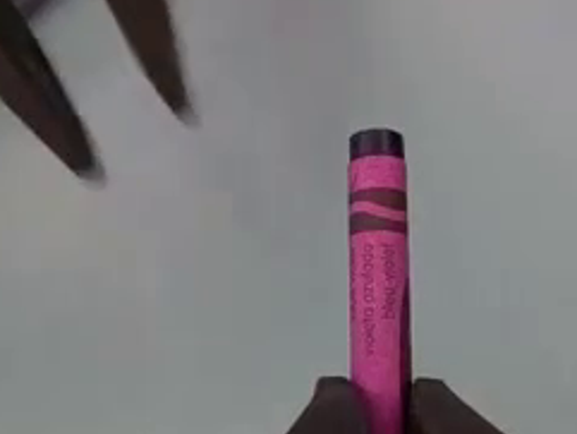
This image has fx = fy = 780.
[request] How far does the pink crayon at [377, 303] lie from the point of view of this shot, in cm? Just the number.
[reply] 11.4
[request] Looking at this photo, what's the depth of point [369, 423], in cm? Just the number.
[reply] 9.0
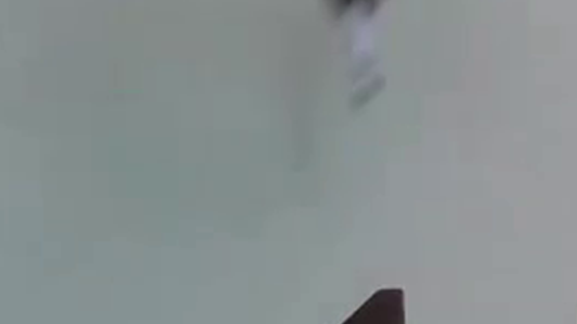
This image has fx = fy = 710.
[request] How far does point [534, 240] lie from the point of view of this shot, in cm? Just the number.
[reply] 30.8
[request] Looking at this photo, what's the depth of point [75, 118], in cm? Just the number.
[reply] 31.8
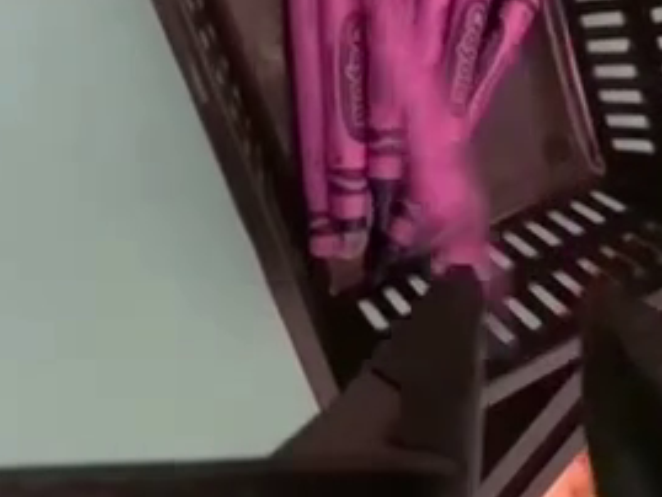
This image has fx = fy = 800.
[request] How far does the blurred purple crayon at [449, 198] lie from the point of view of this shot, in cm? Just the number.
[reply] 19.5
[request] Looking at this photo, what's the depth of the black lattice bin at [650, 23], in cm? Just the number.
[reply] 17.7
